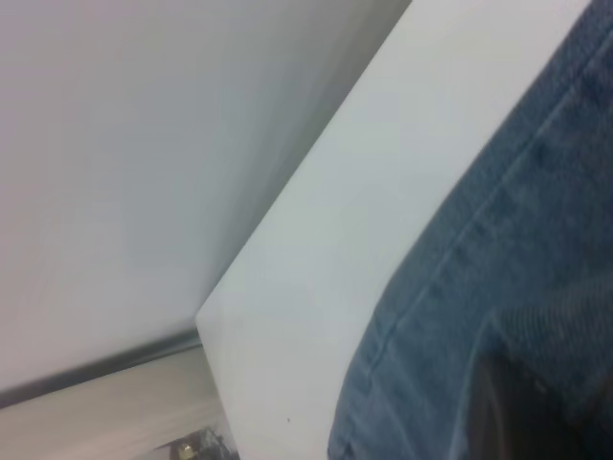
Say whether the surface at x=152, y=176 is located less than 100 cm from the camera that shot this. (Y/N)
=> Y
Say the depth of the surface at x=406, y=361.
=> 36.0 cm
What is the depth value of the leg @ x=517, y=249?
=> 25.6 cm
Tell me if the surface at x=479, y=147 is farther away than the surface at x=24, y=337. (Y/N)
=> N
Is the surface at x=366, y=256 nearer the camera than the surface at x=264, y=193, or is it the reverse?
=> the surface at x=366, y=256
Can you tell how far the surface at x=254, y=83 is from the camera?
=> 35.0 cm
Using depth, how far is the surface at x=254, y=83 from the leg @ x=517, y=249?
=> 18.2 cm
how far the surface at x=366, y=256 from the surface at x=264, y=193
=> 17.9 cm
